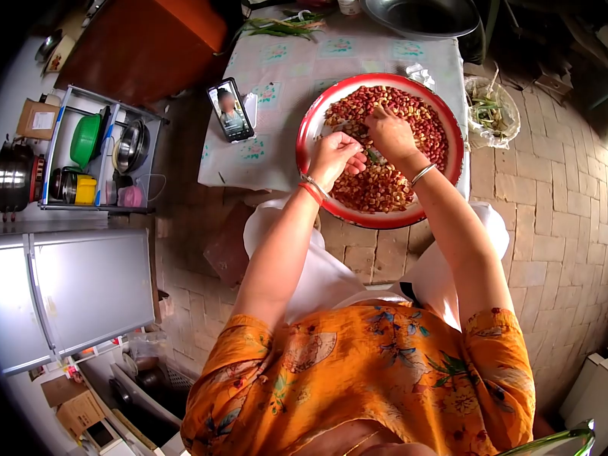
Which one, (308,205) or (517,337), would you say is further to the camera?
(308,205)

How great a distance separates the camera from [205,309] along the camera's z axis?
1.161 metres

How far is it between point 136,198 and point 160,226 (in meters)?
0.327

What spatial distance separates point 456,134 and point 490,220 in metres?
0.193

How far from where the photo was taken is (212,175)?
605 millimetres

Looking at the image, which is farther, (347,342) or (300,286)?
(300,286)

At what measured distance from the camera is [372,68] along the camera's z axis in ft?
1.491

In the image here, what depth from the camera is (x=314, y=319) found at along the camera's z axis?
31.3 centimetres

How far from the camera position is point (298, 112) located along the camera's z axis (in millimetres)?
524

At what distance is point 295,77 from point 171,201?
43.77 inches

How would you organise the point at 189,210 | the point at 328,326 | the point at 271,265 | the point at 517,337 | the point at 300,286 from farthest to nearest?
the point at 189,210
the point at 300,286
the point at 271,265
the point at 328,326
the point at 517,337

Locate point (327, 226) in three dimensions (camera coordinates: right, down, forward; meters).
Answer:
(0.093, -0.006, 0.927)

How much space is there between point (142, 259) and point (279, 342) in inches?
40.76

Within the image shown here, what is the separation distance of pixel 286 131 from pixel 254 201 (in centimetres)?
52.0

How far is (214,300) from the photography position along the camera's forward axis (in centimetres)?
112.9

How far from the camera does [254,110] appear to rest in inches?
21.76

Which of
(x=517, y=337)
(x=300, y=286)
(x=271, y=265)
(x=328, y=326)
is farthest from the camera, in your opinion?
(x=300, y=286)

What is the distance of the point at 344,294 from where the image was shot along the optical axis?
49.4 cm

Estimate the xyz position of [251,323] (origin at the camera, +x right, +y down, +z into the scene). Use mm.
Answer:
(-78, 135, 310)

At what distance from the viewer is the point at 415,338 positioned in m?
0.238

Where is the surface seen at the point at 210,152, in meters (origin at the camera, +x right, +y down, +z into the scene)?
(-0.273, -0.214, 0.609)

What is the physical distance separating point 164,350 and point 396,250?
1619 millimetres

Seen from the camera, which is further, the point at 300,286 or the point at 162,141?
the point at 162,141
